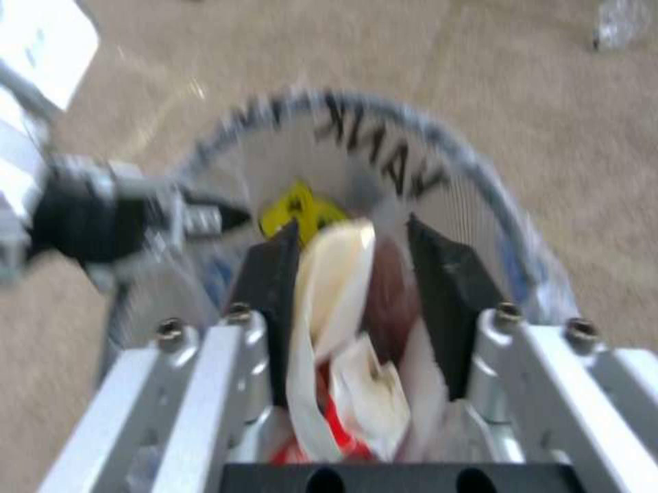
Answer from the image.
> The spot at pixel column 512, row 156 is further than the spot at pixel column 22, row 343 by how much (mm)?
Approximately 188 mm
> The spot at pixel column 192, row 69 is further than the spot at pixel column 471, row 124 by how much (mm)?
Approximately 140 mm
> The spot at pixel column 444, row 44 is further than the spot at pixel column 41, row 307 by how much (mm)?
Approximately 379 mm
> Along the viewing direction, how far away is the spot at pixel column 256, row 143 (mm)?
Approximately 224 mm
